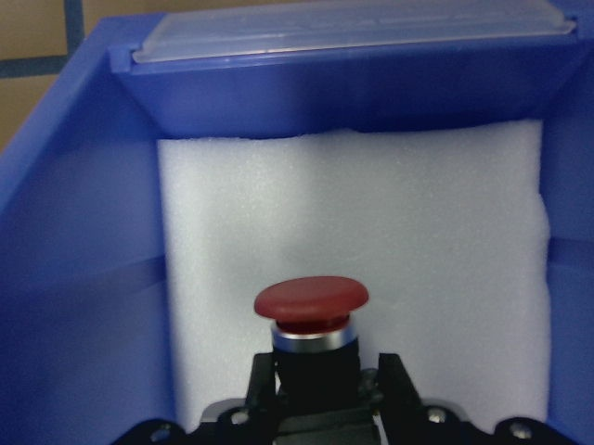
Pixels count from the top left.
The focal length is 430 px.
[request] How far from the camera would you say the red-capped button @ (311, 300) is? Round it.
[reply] 15 cm from the camera.
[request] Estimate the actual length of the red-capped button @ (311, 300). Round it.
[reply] Roughly 4 cm.
